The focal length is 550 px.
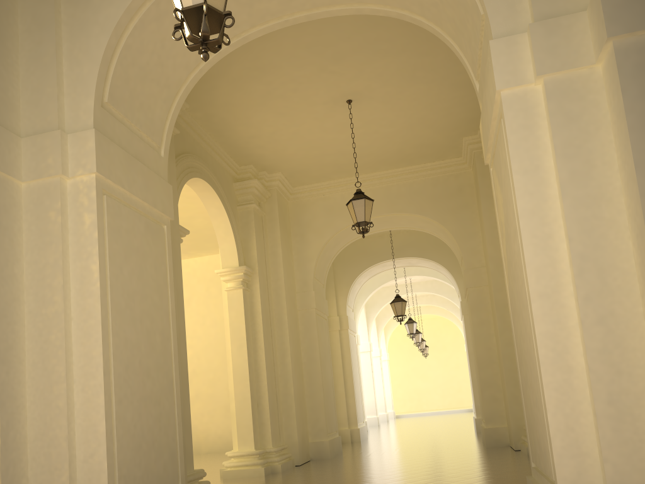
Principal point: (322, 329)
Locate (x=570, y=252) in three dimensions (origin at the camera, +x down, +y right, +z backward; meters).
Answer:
(-0.56, 1.79, -3.98)

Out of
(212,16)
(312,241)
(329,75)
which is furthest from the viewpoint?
(312,241)

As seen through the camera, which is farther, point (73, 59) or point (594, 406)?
point (73, 59)

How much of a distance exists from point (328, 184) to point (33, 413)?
9.93 metres

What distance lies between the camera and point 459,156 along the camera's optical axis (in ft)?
41.6

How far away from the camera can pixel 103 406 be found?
15.8 ft

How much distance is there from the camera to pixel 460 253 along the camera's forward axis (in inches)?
506

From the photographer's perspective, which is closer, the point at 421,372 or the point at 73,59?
the point at 73,59

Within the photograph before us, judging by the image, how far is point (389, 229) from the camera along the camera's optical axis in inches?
568

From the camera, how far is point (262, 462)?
1081cm

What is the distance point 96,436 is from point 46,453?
446mm

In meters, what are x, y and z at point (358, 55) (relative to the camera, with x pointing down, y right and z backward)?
(-4.28, 0.55, -8.59)

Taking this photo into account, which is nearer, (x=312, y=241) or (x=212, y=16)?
(x=212, y=16)

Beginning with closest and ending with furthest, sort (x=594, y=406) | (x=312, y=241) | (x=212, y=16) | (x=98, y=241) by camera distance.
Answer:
(x=212, y=16), (x=594, y=406), (x=98, y=241), (x=312, y=241)

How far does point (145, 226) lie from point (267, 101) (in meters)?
4.86

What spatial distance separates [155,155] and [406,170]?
797 cm

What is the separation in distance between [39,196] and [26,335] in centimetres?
129

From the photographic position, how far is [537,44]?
416 cm

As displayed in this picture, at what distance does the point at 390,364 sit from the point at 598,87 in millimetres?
35648

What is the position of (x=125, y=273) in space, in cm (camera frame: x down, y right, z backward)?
(-55, -192, -537)

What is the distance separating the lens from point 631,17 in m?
3.73

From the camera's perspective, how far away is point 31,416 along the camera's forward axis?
4848 millimetres

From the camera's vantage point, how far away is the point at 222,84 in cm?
904
